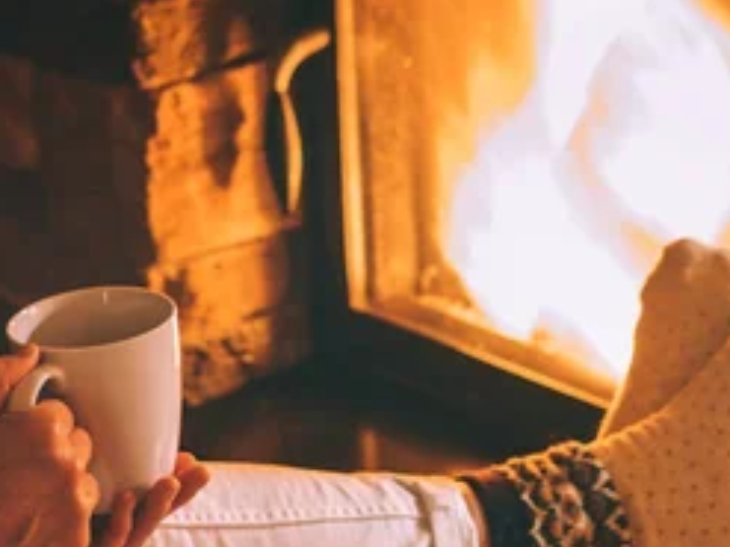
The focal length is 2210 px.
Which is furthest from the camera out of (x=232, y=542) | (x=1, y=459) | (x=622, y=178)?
(x=622, y=178)

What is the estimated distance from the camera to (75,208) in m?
2.13

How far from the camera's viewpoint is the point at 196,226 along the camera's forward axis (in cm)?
210

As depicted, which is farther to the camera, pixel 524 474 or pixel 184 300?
pixel 184 300

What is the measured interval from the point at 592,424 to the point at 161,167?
0.47 meters

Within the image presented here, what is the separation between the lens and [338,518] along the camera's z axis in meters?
1.50

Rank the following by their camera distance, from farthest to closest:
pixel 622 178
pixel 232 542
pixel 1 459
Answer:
1. pixel 622 178
2. pixel 232 542
3. pixel 1 459

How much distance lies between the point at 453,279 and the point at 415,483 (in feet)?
1.80

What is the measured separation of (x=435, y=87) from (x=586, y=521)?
1.85ft

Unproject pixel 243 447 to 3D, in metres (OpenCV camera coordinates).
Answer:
(-0.11, 0.16, 2.04)

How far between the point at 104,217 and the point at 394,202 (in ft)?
0.90

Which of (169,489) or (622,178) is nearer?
(169,489)

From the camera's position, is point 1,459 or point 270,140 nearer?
point 1,459

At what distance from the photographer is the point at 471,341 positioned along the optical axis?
2047 mm

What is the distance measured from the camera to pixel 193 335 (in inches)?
83.7

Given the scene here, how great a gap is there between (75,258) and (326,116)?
284 mm

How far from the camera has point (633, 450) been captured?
5.32ft

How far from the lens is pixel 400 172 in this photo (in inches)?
81.6

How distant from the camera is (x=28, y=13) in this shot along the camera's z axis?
82.5 inches

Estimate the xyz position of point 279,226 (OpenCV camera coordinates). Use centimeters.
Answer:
(-8, -5, 216)

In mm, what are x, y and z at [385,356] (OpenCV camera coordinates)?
(20, 80, 2131)

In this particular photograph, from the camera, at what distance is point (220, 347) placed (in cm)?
214

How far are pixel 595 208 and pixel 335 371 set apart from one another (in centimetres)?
38
